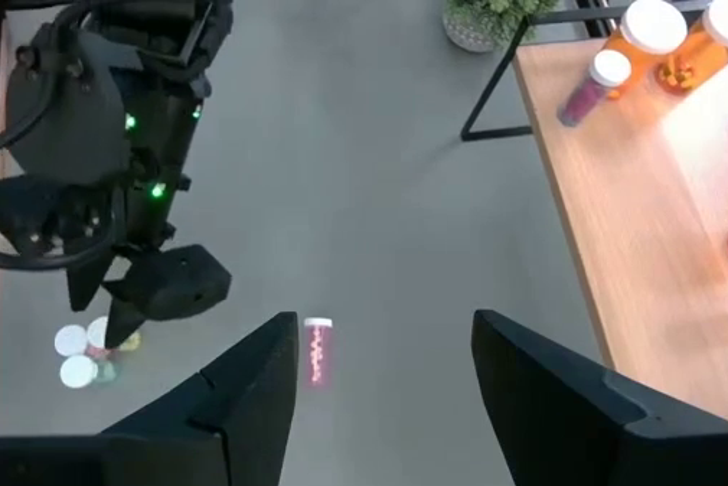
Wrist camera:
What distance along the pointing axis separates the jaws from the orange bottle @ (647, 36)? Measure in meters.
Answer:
About 0.271m
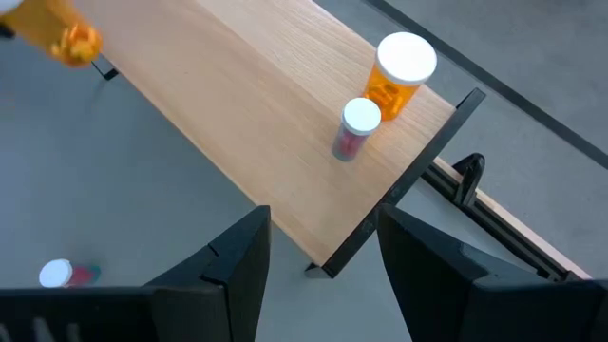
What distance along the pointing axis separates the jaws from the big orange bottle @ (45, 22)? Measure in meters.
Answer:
About 0.133m
